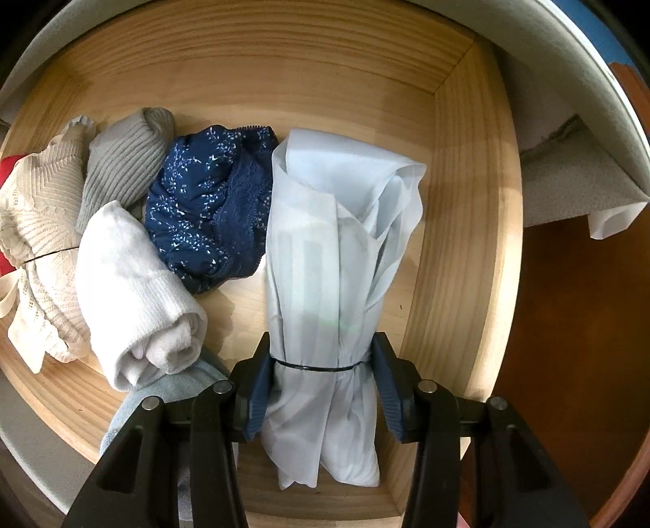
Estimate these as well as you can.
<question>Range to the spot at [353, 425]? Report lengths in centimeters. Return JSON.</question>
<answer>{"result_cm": 9.3}</answer>
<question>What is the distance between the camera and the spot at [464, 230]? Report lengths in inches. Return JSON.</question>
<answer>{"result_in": 4.2}</answer>
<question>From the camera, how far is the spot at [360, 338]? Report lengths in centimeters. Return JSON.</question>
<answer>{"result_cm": 9.1}</answer>
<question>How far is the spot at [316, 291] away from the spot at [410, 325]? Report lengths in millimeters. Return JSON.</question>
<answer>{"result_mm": 87}</answer>
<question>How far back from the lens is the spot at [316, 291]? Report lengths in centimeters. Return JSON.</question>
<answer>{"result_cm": 8.2}</answer>
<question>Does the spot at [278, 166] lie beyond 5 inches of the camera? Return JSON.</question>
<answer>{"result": false}</answer>
